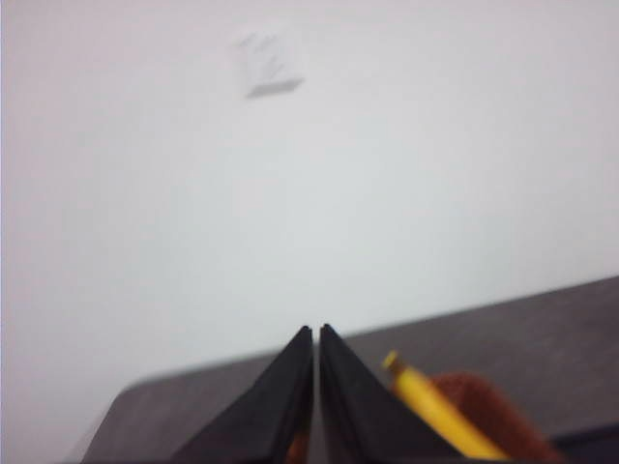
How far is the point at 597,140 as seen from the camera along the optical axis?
32.86 inches

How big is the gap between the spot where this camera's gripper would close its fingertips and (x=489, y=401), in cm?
43.8

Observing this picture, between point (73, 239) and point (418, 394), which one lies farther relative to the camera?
point (73, 239)

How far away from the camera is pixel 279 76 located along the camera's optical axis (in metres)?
0.718

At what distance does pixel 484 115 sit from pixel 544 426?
51.2 centimetres

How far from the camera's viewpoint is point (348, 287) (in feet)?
2.615

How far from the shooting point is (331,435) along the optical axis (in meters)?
0.102

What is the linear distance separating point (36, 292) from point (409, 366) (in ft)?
1.986

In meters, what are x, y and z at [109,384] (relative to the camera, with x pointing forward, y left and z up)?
(0.757, 0.355, -0.260)

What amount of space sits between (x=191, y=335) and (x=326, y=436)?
705 mm

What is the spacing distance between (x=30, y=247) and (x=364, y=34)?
637mm

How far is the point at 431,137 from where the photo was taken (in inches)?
30.51

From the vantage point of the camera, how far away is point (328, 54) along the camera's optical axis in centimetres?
72.3

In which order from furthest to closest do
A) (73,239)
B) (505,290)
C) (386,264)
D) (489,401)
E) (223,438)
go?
(505,290)
(386,264)
(73,239)
(489,401)
(223,438)

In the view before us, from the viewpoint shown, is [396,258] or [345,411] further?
[396,258]

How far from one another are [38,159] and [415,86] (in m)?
0.619

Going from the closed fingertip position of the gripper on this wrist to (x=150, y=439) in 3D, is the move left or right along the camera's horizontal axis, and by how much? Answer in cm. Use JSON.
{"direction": "left", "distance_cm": 23.4}

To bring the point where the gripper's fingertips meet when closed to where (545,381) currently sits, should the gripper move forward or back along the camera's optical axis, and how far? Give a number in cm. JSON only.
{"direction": "forward", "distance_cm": 48.3}

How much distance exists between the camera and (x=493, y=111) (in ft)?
2.580

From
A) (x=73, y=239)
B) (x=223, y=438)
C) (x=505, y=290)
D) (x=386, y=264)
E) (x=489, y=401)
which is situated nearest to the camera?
(x=223, y=438)

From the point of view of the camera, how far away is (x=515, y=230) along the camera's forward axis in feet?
2.744

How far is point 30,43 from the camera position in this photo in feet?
2.159

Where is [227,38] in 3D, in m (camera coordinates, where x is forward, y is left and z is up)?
(0.695, 0.140, 0.307)

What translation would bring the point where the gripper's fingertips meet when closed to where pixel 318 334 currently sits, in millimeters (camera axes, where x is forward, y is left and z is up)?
(678, -2, -157)

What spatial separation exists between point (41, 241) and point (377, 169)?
22.11 inches

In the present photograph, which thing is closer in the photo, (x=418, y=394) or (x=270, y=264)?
(x=418, y=394)

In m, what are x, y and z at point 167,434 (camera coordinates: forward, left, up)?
(0.621, 0.210, -0.284)
